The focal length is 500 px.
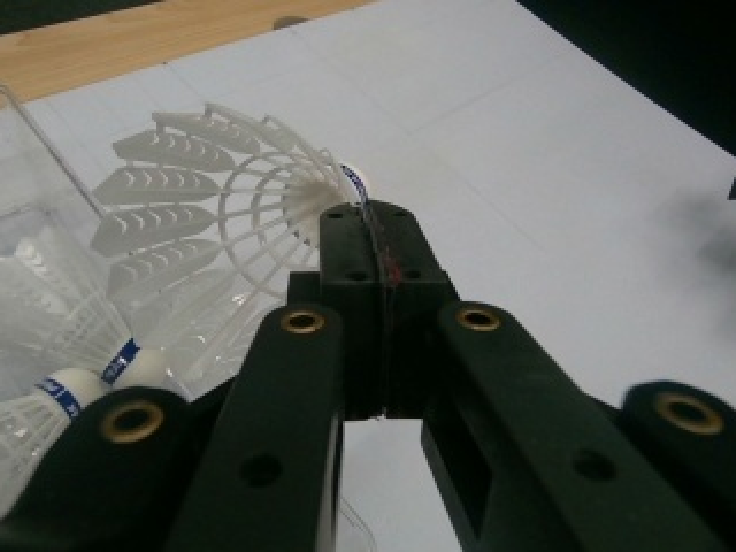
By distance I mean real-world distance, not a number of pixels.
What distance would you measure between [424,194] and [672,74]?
43.0 cm

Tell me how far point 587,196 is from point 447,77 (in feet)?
0.532

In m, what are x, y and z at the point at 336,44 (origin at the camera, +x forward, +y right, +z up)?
(0.436, -0.028, 0.203)

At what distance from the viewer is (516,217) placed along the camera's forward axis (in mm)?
376

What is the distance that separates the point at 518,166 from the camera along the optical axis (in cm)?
41.1

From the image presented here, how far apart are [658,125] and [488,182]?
0.235 m

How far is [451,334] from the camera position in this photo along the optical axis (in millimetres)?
77

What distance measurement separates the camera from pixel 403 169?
0.372 meters

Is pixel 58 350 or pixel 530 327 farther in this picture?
pixel 530 327

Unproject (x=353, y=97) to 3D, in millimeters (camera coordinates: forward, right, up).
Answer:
(402, -13, 144)

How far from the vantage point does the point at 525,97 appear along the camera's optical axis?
47.1 cm

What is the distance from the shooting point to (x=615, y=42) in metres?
0.610

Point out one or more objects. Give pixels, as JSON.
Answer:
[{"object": "white plastic shuttlecock", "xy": [217, 196]}]

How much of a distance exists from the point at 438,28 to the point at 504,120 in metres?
0.133

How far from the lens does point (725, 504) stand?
0.172ft

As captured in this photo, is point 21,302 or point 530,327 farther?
point 530,327

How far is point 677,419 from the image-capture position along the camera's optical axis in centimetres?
6.3

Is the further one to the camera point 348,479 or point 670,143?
point 670,143
